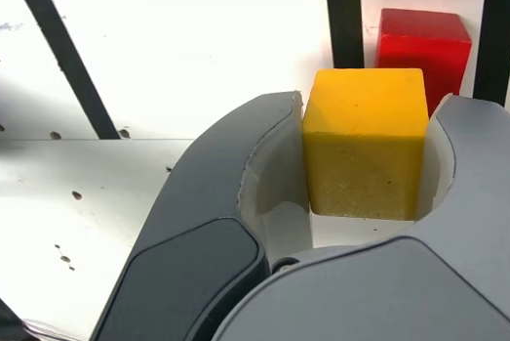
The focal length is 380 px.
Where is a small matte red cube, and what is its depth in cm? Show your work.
Pixel: (430, 42)
Edges: (377, 57), (464, 67)
Span in the image = sqrt((464 - 377)^2 + (67 - 57)^2) = 88 px
Actual span: about 3.9 cm
Depth = focal length * actual span / span in the image = 380 * 3.9 / 88 = 16.8 cm
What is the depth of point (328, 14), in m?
0.209
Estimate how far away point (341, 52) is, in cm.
22.0
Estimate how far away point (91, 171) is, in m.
0.320
